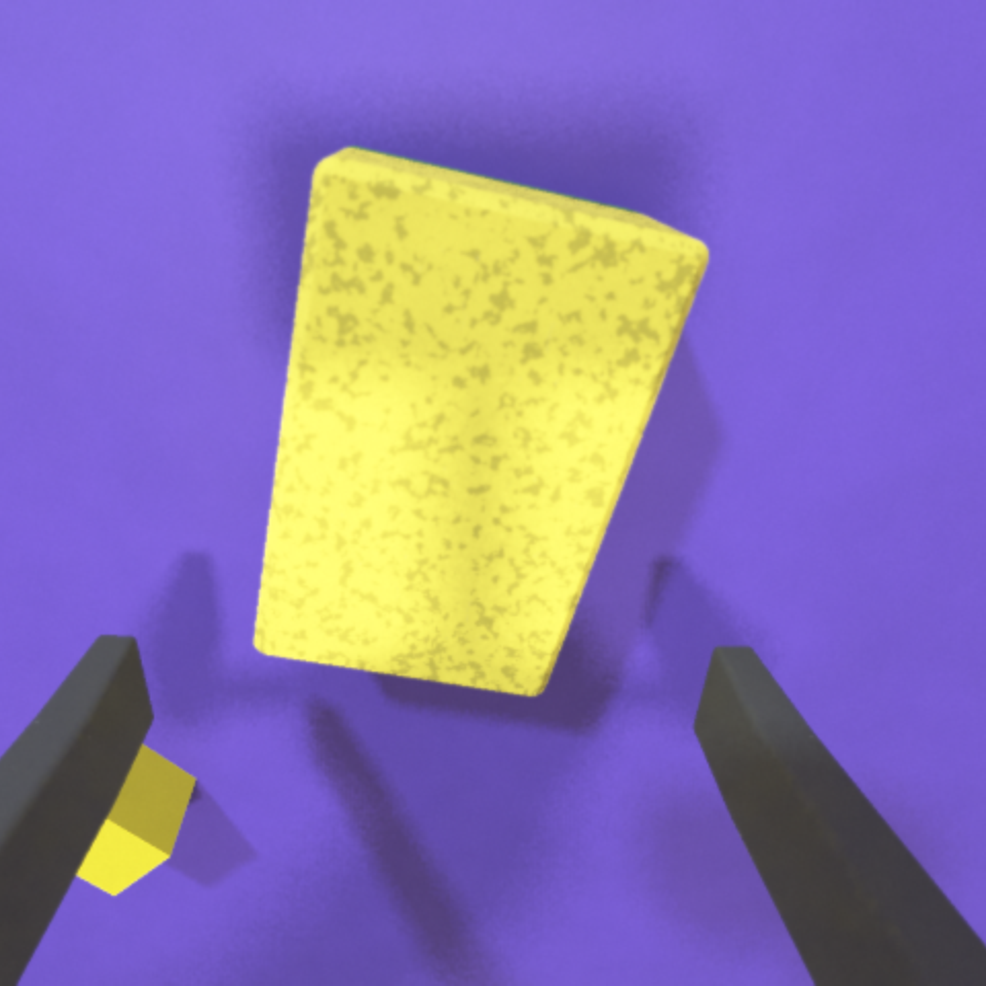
how far is the sponge at [459, 415] away from the gripper tips
[cm] A rough figure will do. Number only. 5
How much should the hand move up or down, in its own frame, to line up with the block at [138, 824]? [cm] A rough figure will do. down by 7
If the gripper were to line up with the block at [138, 824], would it shift left or right? left
Which of the spot at [381, 148] and the spot at [479, 563] sits nearer to my fingertips? spot at [479, 563]
What's the distance from my viewpoint to the block at [138, 824]? [cm] A rough figure will do. Number only. 18
How distant is the spot at [508, 500] from the gripper fingertips? [cm] A rough figure will do. Number only. 4
